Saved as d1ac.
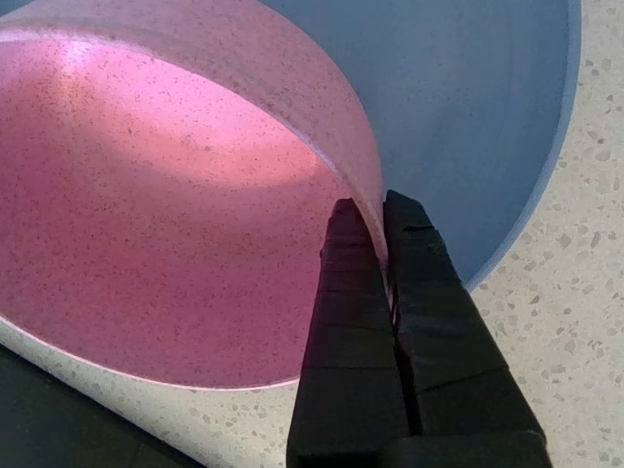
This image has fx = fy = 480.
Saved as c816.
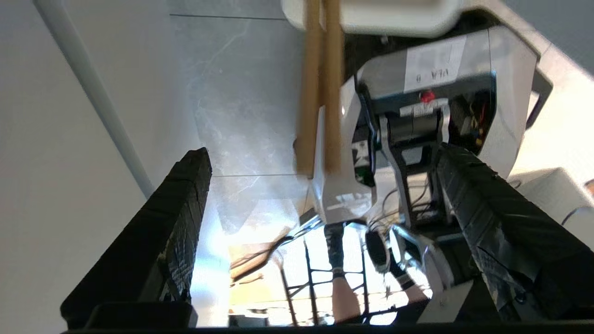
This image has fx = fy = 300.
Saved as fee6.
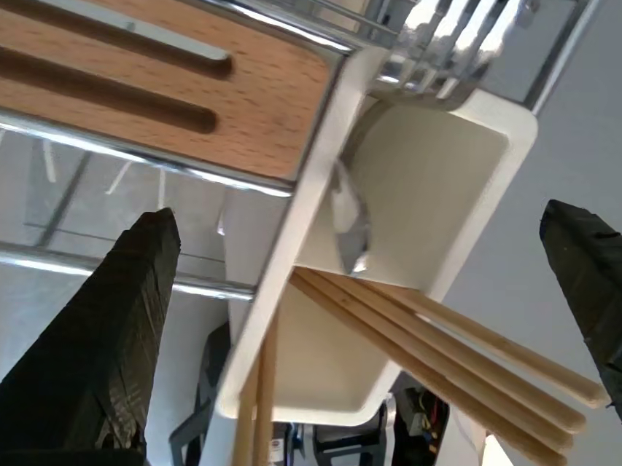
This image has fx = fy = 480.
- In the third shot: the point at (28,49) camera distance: 13.8 cm
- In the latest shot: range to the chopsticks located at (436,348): 18.8 cm
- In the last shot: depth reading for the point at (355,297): 22.8 cm
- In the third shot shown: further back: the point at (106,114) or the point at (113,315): the point at (106,114)
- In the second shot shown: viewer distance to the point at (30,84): 23.1 cm
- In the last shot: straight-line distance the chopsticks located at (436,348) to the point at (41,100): 16.2 cm
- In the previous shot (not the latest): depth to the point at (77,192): 28.8 cm
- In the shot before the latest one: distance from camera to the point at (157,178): 50.8 cm
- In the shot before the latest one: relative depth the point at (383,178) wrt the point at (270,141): -16.5 cm
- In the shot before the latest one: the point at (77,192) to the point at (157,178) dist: 22.2 cm
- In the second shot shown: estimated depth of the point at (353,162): 79.6 cm
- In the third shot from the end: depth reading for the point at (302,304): 17.2 cm
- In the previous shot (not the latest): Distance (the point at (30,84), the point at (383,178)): 77.9 cm
